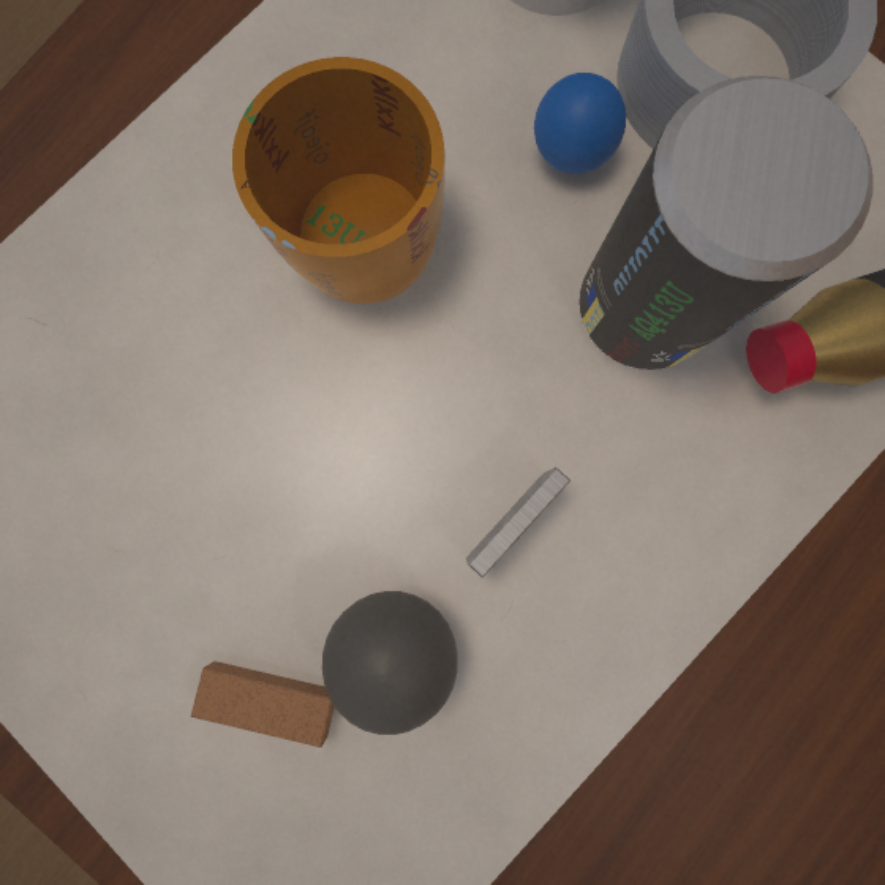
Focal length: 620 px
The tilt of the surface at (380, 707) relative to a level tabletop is 24 deg.
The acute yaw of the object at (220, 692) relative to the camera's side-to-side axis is 12 deg.
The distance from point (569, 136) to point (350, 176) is 10.8 cm.
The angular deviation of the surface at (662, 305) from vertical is 0 deg.
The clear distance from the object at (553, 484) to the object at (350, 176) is 10.7 cm.
